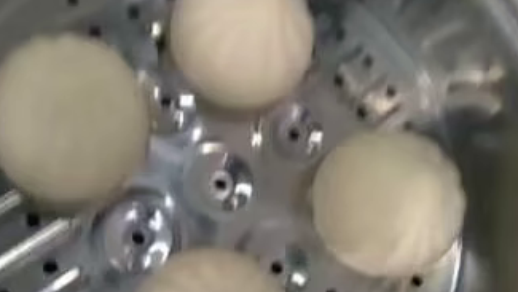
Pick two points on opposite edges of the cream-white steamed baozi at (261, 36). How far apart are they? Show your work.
Physical span: about 7.0 cm
Opposite edges: (171, 36), (313, 36)
Span in pixels = 313 - 171 = 142 px
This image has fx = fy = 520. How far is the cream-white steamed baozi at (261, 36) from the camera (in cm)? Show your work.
Depth = focal length * physical span / span in pixels = 520 * 7.0 / 142 = 25.6 cm
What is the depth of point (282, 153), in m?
0.28
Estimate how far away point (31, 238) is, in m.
0.24
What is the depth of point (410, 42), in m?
0.29
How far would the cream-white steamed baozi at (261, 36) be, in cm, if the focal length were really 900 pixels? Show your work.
Depth = focal length * physical span / span in pixels = 900 * 7.0 / 142 = 44.4 cm
